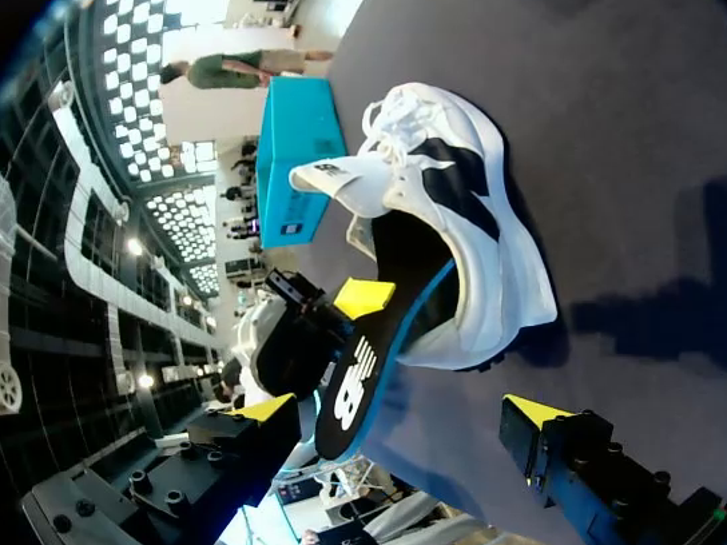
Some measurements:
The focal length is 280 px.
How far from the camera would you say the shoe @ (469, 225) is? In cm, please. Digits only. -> 17.2
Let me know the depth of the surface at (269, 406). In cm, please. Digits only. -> 9.3
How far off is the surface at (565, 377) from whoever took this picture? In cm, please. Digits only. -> 17.1
